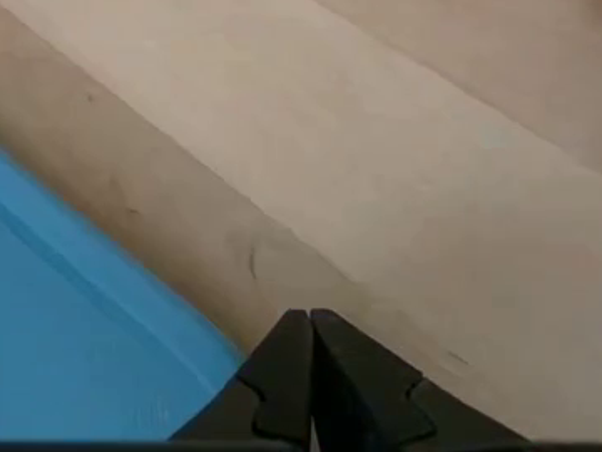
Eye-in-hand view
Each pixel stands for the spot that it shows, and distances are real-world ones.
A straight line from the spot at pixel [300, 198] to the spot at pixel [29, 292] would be 7.7 centimetres long.
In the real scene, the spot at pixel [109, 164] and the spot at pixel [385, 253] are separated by 7.6 centimetres, point to point.
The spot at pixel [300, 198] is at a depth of 12.6 centimetres.
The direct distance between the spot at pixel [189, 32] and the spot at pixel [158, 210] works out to 4.7 centimetres.
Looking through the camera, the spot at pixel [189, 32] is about 13.8 centimetres away.
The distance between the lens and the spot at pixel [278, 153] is 12.8 centimetres.
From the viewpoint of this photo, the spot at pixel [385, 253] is 11.9 centimetres away.
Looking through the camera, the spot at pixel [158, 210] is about 13.6 centimetres away.
